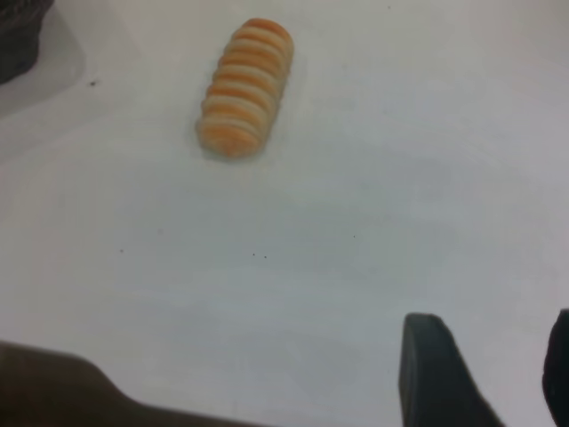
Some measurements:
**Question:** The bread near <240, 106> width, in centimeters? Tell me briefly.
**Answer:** The real-world width of the bread near <240, 106> is close to 6.3 centimeters.

